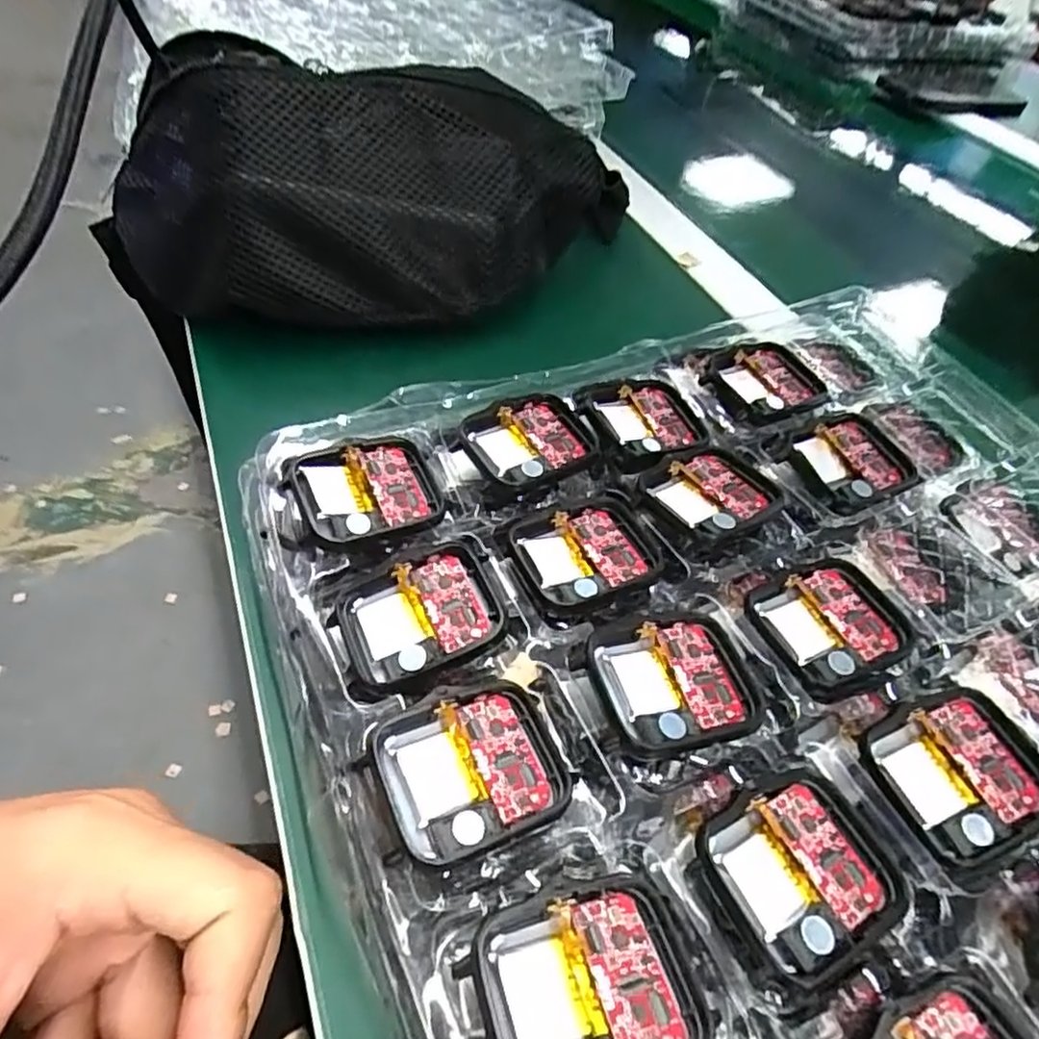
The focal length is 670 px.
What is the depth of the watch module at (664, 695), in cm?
18.0
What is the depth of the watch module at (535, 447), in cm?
23.4
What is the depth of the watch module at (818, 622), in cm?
20.1
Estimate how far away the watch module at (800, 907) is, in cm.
15.5
